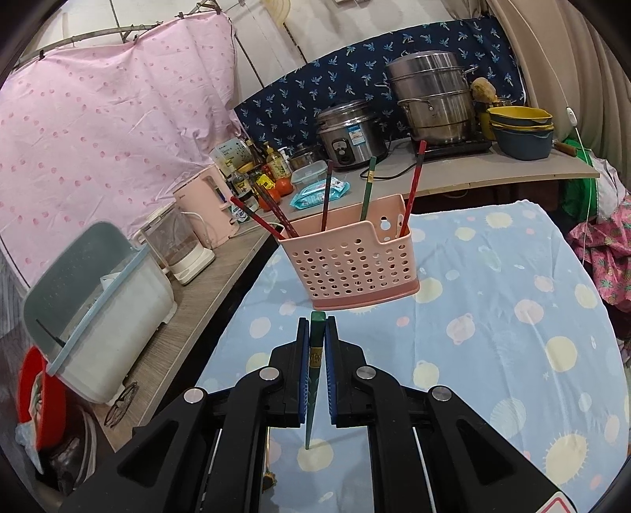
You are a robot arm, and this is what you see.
What is the depth value of the spot at pixel (307, 241)?
Answer: 334 millimetres
Please report the distance between the lens and the spot at pixel (466, 322).
Answer: 280 millimetres
Can you tell if the spot at pixel (187, 222) is closer to the camera than the spot at pixel (195, 293)?
Answer: no
